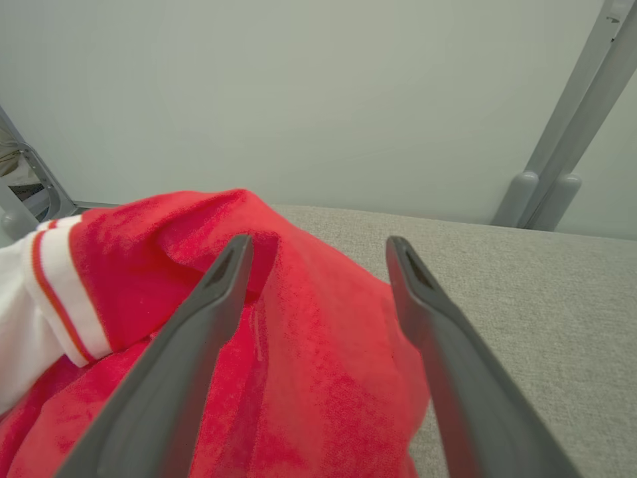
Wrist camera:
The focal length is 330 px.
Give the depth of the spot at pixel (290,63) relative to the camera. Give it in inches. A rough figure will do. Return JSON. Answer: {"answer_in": 18}
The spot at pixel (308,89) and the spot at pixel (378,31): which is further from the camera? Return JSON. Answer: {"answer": "spot at pixel (308,89)"}
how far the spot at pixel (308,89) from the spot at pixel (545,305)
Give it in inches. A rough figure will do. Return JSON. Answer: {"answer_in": 16}
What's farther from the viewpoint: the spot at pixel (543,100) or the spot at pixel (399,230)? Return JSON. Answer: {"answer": "spot at pixel (543,100)"}
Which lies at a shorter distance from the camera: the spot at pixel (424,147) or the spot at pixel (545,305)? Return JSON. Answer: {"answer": "spot at pixel (545,305)"}
